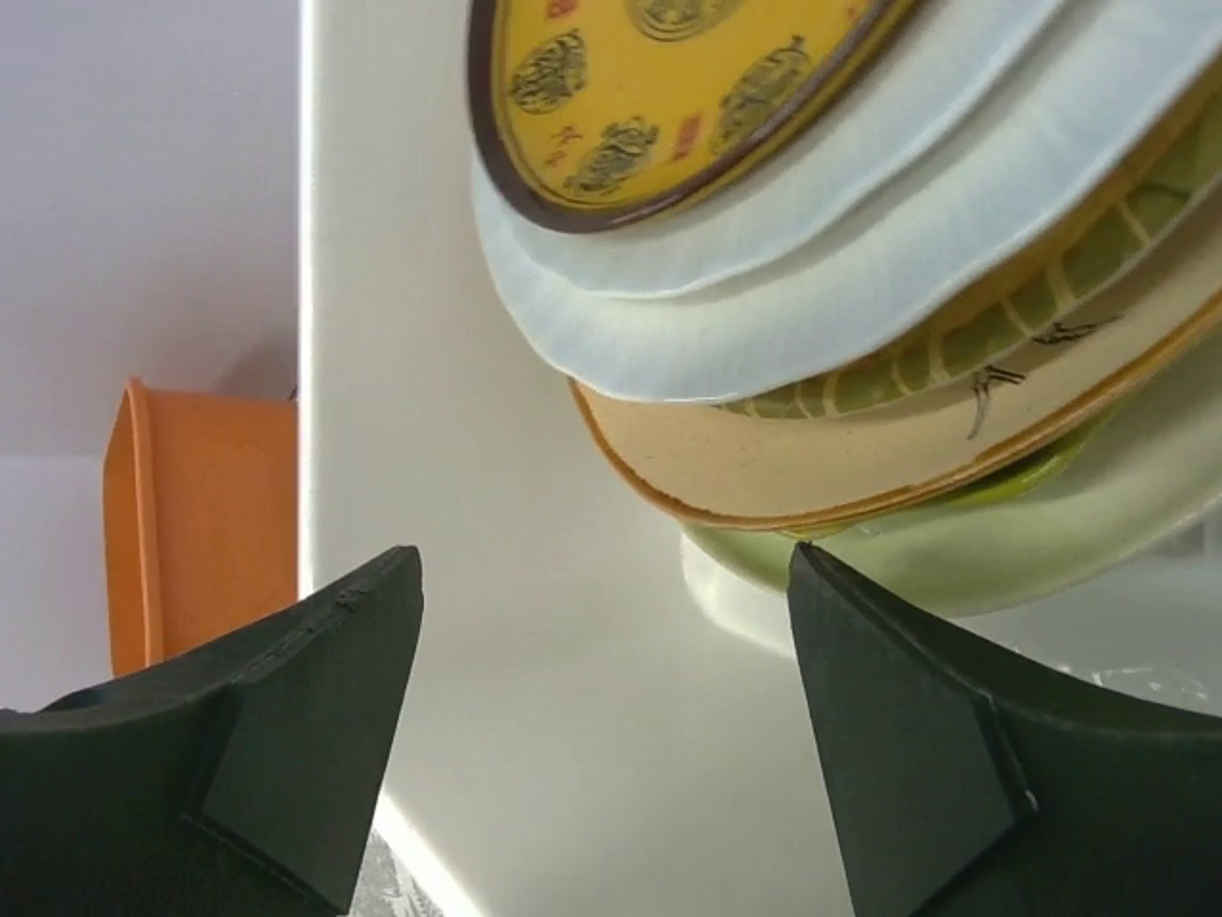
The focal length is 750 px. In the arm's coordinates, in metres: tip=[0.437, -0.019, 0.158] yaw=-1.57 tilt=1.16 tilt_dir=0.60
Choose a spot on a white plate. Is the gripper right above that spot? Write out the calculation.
White plate: at (728, 342)
Spot straight below the gripper: (624, 561)
Offset right in the picture ≈ 0.025 m
Offset up in the picture ≈ 0.042 m
Picture right, in the arm's axes = (cos(yaw), sin(yaw)) = (cos(-1.57), sin(-1.57)) = (0.001, -1.000)
Picture up, in the arm's axes = (-sin(yaw), cos(yaw)) = (1.000, 0.001)
Move = offset right · picture right + offset up · picture up = 0.025 · (0.001, -1.000) + 0.042 · (1.000, 0.001) = (0.042, -0.025) m
Target = tip + move = (0.437, -0.019) + (0.042, -0.025) = (0.479, -0.044) m
Distance to move = √(0.042² + (-0.025)²) = 0.049 m
Lined up (within 0.02 m)? 0.049 ≥ 0.02, so no
